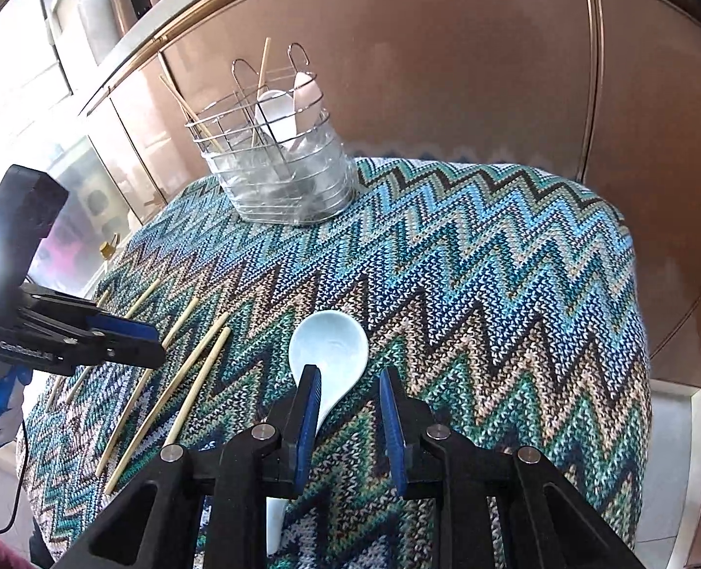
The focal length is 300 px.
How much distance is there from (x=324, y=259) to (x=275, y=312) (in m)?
0.060

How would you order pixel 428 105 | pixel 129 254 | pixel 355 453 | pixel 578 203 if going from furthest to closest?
pixel 129 254, pixel 428 105, pixel 578 203, pixel 355 453

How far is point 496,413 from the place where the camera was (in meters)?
0.142

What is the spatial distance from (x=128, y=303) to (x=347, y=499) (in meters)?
0.318

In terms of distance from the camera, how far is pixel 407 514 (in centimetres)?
11.8

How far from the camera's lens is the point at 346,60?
269 mm

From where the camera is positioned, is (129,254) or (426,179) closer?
(426,179)

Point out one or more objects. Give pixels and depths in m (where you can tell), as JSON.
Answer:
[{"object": "zigzag cloth", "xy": [490, 267], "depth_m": 0.202}, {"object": "wire utensil holder", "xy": [273, 158]}]

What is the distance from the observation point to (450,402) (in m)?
0.154

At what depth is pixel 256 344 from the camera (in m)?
0.208

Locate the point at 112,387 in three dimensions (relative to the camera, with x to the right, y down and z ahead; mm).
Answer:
(-230, 97, 211)

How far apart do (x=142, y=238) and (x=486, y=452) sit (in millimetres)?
467

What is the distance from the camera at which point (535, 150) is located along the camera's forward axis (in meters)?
0.262

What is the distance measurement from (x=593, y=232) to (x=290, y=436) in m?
0.263

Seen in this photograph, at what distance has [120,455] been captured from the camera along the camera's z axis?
0.164 meters

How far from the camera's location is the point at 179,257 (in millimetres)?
314

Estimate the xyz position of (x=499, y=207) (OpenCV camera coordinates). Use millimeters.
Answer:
(131, -69, 238)
